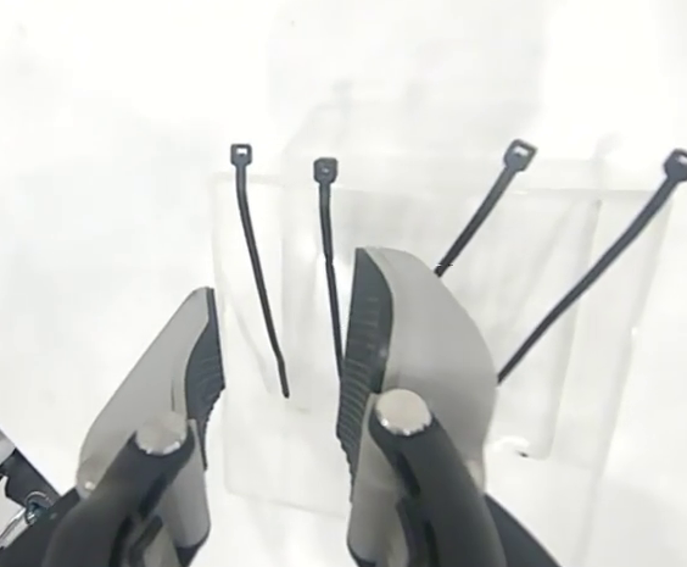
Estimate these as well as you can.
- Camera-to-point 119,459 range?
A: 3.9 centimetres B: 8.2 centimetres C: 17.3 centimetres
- B
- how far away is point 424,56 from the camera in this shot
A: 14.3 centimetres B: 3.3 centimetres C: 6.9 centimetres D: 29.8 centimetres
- A
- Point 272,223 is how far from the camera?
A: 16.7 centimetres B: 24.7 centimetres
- A
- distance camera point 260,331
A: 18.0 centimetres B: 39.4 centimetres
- A
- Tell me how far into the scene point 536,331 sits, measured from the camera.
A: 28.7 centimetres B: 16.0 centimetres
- B
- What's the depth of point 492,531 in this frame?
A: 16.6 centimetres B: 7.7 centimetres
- B
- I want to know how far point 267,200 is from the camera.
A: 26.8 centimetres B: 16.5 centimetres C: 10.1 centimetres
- B
